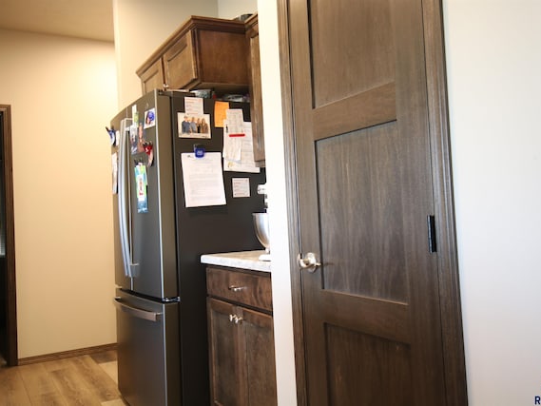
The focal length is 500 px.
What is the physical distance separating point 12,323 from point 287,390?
297 centimetres

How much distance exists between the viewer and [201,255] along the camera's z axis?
248 cm

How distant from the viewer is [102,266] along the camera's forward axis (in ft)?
13.8

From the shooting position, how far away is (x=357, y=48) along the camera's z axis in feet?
4.53

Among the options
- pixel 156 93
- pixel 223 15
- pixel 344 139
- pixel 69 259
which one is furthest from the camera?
pixel 69 259

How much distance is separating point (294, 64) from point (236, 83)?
3.57 feet

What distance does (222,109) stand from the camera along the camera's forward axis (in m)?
2.58

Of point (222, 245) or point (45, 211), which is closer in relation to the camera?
point (222, 245)

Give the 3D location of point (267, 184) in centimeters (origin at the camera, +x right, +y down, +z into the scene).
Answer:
(-1, -7, 182)

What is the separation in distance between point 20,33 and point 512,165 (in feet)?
13.6

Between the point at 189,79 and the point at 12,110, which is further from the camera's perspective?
the point at 12,110

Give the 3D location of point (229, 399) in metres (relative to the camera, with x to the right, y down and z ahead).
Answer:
(-0.18, 0.88, 2.24)

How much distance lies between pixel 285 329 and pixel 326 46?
3.10 ft

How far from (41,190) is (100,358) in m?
1.44

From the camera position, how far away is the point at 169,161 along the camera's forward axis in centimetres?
243

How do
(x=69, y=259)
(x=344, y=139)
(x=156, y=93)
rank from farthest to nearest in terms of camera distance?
(x=69, y=259) > (x=156, y=93) > (x=344, y=139)

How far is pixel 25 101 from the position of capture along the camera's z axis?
13.2 ft

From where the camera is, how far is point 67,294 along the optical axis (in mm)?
4079

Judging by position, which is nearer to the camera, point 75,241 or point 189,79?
point 189,79

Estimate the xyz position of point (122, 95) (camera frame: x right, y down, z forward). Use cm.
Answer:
(-101, -73, 338)

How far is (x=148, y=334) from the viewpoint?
2537 mm

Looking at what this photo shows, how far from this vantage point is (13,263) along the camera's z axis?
3887 mm

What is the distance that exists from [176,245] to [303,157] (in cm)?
105
